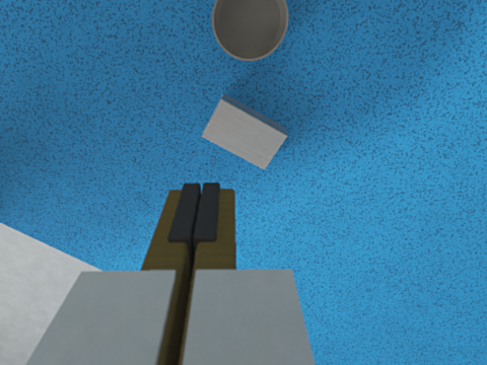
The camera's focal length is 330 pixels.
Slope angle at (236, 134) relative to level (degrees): 0
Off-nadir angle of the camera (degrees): 28
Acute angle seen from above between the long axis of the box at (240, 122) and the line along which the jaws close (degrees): 30
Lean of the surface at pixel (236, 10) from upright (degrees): 90
